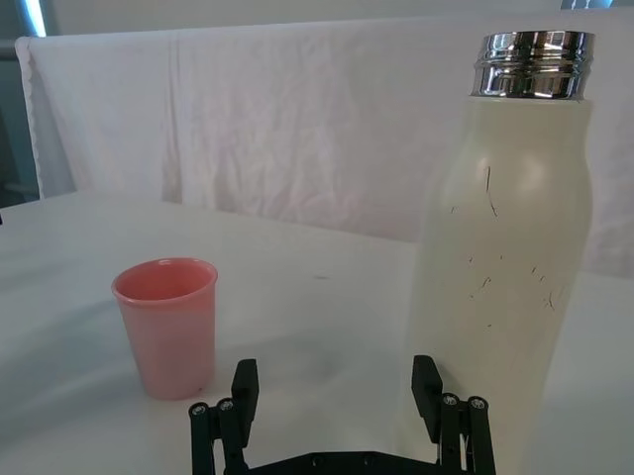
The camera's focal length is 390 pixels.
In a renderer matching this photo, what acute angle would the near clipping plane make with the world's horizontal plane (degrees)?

Approx. 70°

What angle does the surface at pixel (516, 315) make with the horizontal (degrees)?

Approx. 89°

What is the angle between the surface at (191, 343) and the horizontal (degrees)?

Approx. 83°

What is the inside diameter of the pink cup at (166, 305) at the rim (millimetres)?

Approx. 61 mm

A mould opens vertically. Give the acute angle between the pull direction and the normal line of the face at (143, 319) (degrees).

Approx. 84°

